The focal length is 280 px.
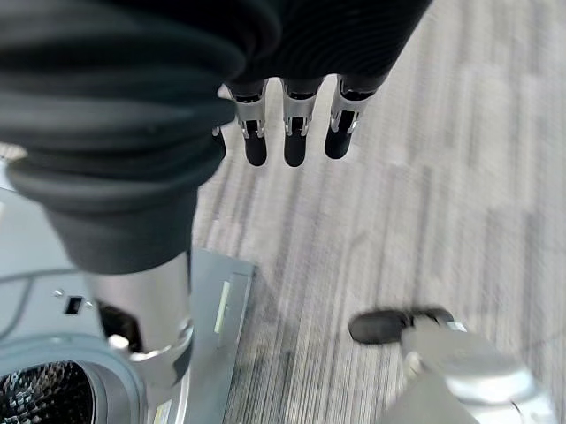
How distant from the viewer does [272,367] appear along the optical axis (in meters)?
0.61

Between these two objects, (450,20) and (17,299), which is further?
(450,20)

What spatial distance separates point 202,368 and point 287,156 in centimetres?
39.6

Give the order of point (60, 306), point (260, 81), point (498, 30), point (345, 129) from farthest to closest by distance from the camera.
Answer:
point (498, 30) → point (60, 306) → point (345, 129) → point (260, 81)

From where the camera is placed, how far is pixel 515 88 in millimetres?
605

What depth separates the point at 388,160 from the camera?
0.65 meters

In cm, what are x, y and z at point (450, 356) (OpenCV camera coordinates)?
(18.8, 13.5, 28.7)

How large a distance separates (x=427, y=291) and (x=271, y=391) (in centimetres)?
38.9

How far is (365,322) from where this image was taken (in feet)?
1.84

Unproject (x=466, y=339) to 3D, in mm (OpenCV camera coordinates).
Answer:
(228, 131, 320)

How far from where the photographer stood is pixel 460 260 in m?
0.56

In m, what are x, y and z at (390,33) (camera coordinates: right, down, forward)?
(0.034, -0.053, 0.077)

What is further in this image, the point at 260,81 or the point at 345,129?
the point at 345,129

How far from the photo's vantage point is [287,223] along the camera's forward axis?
0.68 m

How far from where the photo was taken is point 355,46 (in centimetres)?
7.9

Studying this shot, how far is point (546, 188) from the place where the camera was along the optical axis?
544 millimetres

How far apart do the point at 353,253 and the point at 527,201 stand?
350mm

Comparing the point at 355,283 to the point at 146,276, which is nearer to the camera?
the point at 146,276

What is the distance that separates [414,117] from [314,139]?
0.23m

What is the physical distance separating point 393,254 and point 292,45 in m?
0.59

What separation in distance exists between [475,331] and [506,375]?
34.9 cm

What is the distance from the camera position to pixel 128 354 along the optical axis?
0.10m

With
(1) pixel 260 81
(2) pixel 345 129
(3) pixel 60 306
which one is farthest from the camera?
(3) pixel 60 306
